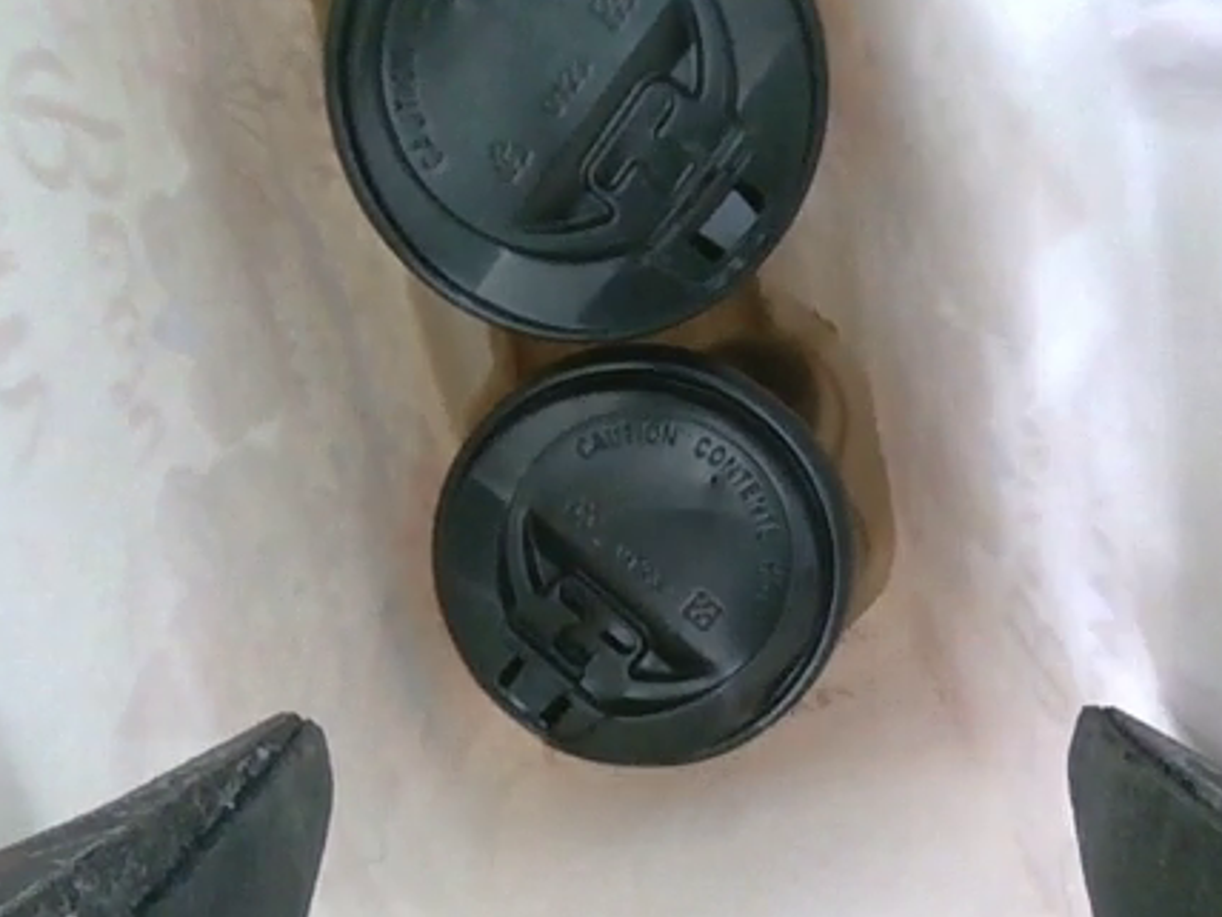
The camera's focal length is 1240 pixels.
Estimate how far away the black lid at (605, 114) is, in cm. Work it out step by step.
True span ≈ 8.6 cm
Edges: (332, 114), (826, 114)
Span in pixels = 826 − 332 = 494 px
Distance from the camera = focal length × true span / span in pixels = 1240 × 8.6 / 494 = 21.6 cm
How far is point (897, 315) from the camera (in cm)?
24.6
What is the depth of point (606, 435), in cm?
24.8
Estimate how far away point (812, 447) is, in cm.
24.7
